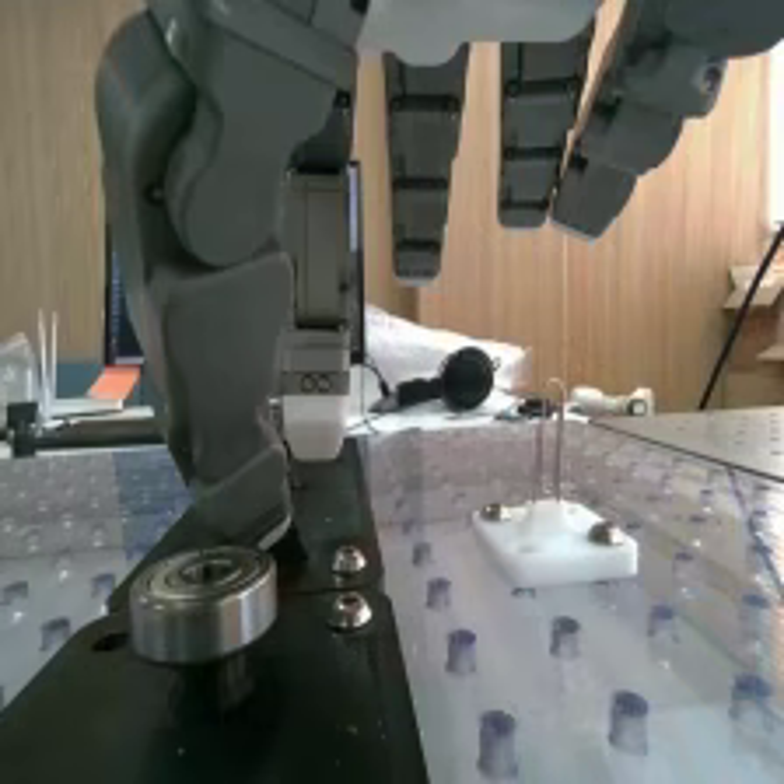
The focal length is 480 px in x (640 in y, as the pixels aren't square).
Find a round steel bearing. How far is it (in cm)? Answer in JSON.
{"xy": [204, 603], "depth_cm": 7.5}
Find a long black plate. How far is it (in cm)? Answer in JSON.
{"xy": [334, 719], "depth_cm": 7.5}
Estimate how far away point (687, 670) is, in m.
0.096
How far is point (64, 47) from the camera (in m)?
2.461
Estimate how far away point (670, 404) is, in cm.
287.7
